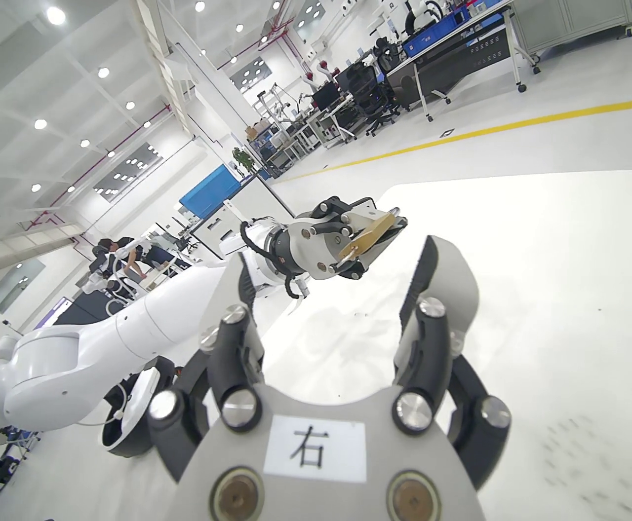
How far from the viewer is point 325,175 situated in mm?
4231

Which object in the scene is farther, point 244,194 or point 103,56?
point 103,56

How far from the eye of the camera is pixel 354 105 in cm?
460.6

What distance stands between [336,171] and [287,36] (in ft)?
17.070

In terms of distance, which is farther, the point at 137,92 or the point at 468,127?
the point at 137,92

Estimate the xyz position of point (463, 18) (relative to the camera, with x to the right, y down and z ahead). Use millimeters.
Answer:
(1389, -2219, 2117)

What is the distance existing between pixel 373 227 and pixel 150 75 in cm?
668.7

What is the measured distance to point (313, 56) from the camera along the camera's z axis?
20.725 feet

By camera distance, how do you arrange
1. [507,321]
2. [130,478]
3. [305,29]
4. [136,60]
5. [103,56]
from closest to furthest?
1. [507,321]
2. [130,478]
3. [103,56]
4. [136,60]
5. [305,29]

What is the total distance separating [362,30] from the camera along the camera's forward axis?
17.311 feet

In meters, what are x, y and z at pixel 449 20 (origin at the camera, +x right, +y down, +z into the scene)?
(1.250, -2.191, 2.127)

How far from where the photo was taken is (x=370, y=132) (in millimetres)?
4362

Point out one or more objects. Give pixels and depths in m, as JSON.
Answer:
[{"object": "table", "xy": [518, 246], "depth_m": 0.313}, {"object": "padlock", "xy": [371, 232], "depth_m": 0.230}]

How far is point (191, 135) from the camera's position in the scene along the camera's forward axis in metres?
6.118

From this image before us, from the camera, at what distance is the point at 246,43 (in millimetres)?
5852

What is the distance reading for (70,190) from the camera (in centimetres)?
521.3

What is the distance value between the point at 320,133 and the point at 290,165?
139.4 centimetres

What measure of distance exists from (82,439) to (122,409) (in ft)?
6.290
